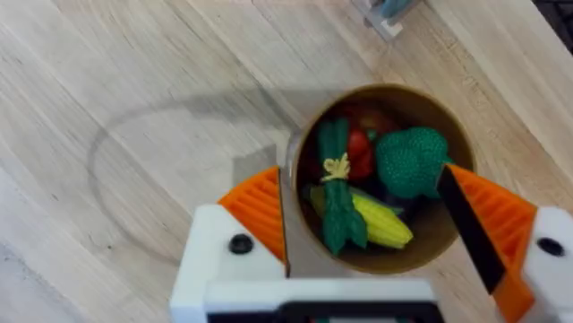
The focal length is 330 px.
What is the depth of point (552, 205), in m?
0.36
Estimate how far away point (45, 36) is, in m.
0.29
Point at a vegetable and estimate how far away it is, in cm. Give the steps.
Location: (413, 157)
Endpoints: (414, 127), (414, 196)
Size in the image = 196 - 127 = 69 px
Actual size: about 5.1 cm
Distance = focal length * actual size / size in the image = 330 * 5.1 / 69 = 24.4 cm
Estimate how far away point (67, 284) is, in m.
0.31
